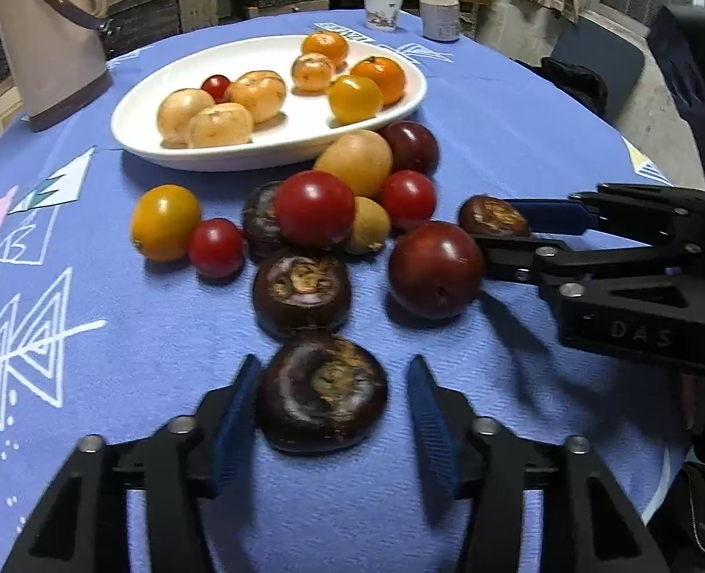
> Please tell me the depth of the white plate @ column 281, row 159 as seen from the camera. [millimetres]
The white plate @ column 281, row 159 sits about 166 millimetres away.
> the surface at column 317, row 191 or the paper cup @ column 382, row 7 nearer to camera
The surface at column 317, row 191, I think.
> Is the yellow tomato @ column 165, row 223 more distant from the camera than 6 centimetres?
yes
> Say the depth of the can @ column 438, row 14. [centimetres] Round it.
It's about 38 centimetres away.
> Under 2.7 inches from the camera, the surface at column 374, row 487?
no
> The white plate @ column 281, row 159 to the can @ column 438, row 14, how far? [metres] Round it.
0.46 metres
